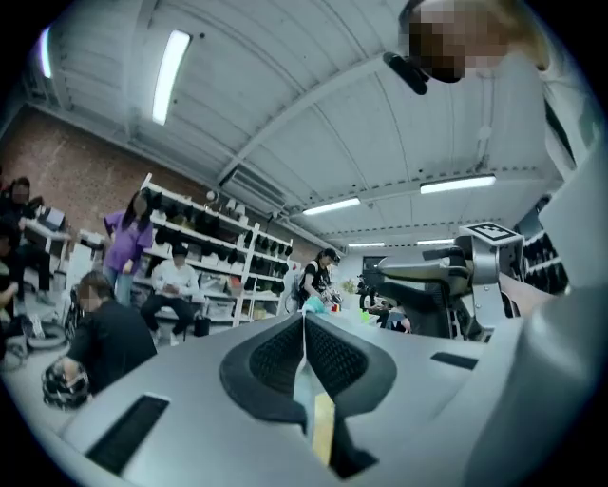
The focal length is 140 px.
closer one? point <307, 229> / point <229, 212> Point <229, 212>
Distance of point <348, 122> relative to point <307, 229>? 374 cm
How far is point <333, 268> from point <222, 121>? 545 cm
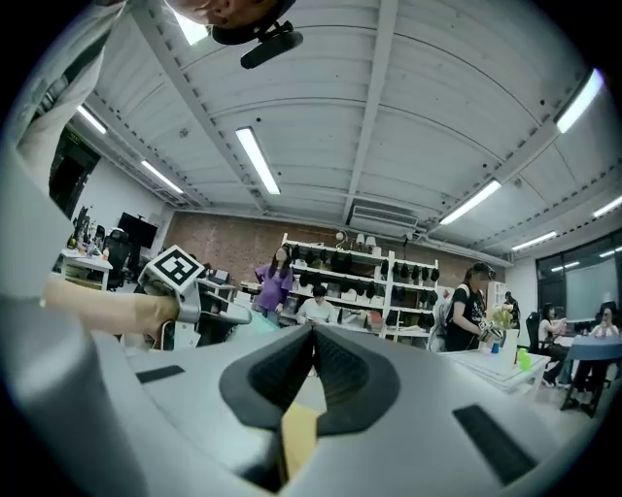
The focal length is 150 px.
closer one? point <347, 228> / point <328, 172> Point <328, 172>
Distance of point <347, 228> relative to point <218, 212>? 351 cm
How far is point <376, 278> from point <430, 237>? 202 cm
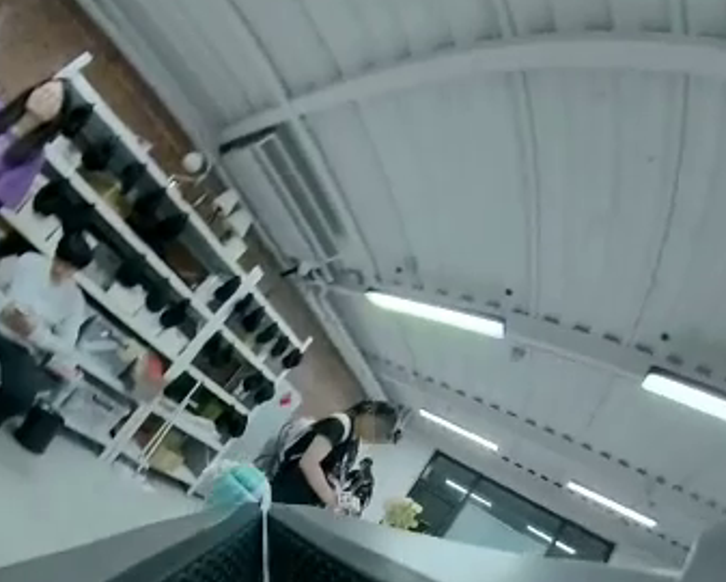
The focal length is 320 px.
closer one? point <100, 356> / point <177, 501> Point <100, 356>
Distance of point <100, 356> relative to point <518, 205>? 287 cm
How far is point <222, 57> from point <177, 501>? 368 cm
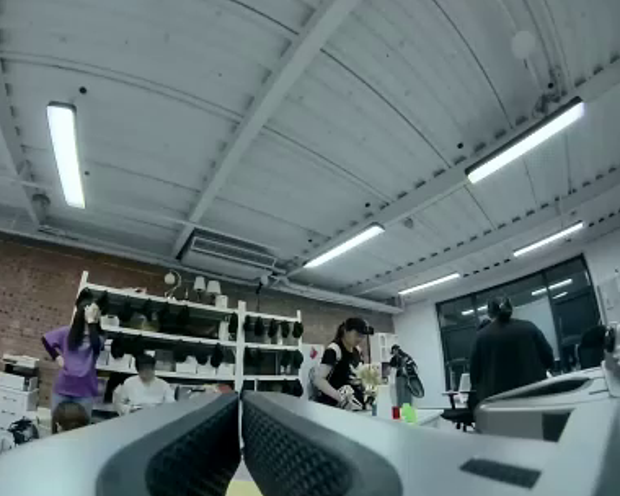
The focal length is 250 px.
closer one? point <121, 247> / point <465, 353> Point <121, 247>
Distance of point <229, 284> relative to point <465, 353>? 533 cm
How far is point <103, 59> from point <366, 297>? 583 cm
